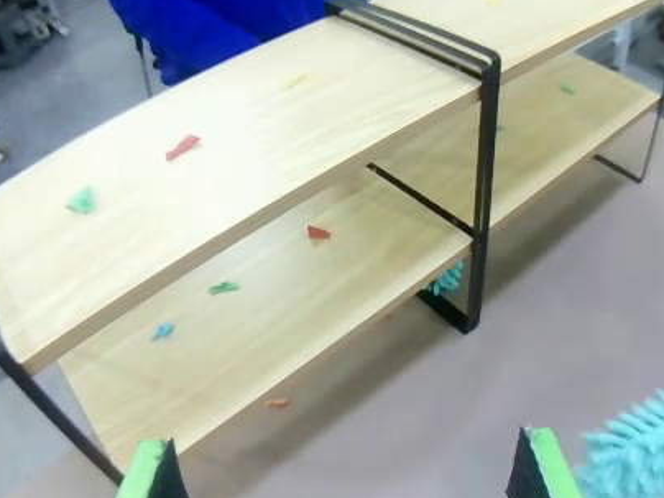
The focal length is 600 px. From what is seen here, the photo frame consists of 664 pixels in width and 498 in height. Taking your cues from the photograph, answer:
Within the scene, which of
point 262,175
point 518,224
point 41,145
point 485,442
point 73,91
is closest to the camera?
point 262,175

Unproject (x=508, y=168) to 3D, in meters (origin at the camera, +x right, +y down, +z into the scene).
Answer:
(0.200, -0.093, 0.655)

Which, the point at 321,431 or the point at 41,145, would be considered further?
the point at 41,145

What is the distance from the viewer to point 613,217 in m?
0.803

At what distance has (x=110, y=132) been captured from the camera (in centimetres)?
47.3

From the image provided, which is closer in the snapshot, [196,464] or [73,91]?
[196,464]

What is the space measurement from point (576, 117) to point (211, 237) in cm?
54.1

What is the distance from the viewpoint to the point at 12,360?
32.2 cm

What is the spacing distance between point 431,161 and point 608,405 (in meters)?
0.346

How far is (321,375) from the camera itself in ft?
2.243

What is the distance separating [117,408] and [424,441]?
320mm

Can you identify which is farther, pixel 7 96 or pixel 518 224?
pixel 7 96

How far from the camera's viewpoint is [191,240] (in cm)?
37.2

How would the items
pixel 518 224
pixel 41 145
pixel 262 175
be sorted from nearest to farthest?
pixel 262 175
pixel 518 224
pixel 41 145

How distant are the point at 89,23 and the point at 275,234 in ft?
12.407

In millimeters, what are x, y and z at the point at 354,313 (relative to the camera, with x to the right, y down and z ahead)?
(20, 58, 542)

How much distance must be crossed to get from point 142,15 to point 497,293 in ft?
1.935

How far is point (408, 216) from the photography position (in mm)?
620

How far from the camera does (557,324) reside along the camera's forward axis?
0.692 meters

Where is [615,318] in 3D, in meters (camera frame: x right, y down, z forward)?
(0.354, 0.082, 0.686)

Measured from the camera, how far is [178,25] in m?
0.732

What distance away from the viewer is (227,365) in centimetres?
51.9

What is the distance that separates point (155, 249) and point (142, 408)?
197mm
